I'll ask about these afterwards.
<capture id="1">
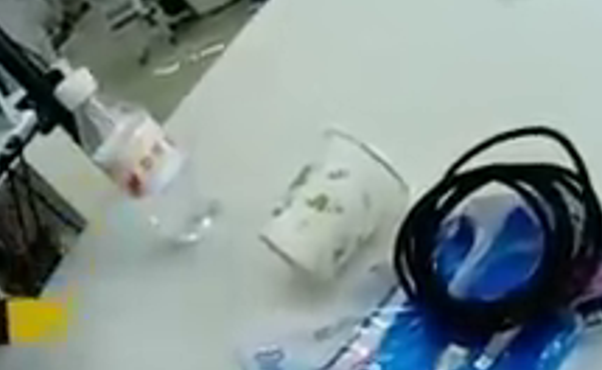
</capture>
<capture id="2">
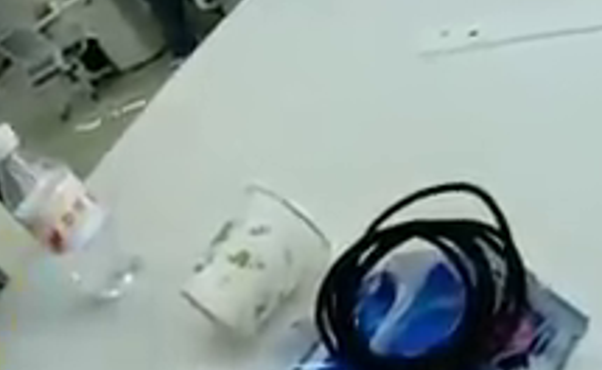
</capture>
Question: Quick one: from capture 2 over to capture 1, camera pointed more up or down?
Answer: down

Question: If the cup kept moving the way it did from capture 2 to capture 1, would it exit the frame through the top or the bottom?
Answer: the top

